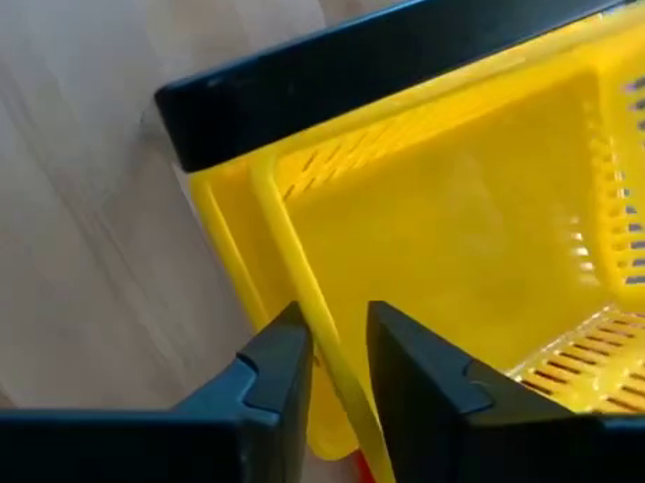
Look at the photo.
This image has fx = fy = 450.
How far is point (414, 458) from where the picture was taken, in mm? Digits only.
74

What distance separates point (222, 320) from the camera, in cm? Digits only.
24.9

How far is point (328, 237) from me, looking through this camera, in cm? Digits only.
16.3

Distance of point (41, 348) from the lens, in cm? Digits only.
21.6

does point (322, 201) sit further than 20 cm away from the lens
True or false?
False.

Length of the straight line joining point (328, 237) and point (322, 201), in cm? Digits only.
1.3

